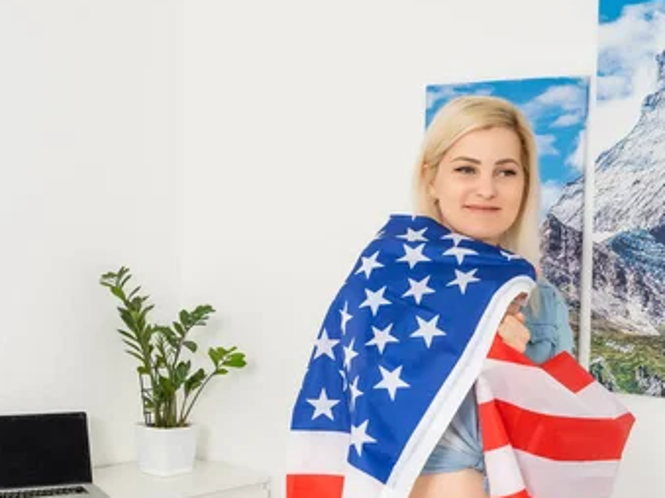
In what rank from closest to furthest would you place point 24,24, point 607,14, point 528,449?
point 528,449 < point 607,14 < point 24,24

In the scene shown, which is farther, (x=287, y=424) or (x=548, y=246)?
(x=287, y=424)

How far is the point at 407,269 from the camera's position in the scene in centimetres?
189

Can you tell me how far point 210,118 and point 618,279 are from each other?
1.66 metres

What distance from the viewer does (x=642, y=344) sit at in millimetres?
2419

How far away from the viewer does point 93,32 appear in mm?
3357

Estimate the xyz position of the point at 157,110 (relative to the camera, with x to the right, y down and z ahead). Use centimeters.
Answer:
(-60, -48, 355)

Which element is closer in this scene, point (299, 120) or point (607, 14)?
point (607, 14)

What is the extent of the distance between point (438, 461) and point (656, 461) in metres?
0.87

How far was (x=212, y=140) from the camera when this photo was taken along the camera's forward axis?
353 cm

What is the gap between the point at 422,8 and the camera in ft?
9.64

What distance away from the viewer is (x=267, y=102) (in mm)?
3358

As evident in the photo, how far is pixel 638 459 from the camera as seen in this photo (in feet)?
7.98

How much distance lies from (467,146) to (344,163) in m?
1.18

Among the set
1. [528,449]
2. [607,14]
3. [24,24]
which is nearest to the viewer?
[528,449]

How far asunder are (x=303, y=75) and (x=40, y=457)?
144cm

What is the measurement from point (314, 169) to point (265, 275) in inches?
15.9

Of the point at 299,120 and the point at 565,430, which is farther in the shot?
the point at 299,120

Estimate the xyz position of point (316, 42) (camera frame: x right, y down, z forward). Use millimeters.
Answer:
(-47, -658, 3223)

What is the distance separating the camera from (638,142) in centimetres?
245

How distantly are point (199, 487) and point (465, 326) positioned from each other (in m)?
1.58

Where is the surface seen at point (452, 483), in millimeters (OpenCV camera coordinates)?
(218, 429, 1789)

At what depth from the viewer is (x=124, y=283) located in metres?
3.24
